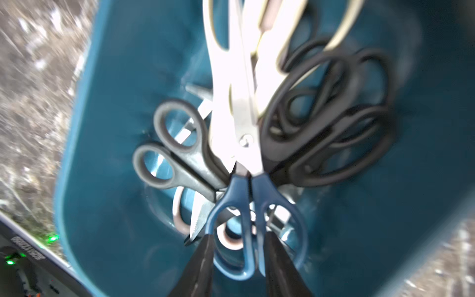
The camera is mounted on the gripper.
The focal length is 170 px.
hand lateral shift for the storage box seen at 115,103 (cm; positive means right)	-7
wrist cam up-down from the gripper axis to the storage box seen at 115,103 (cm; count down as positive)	-7
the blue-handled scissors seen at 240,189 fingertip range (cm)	3
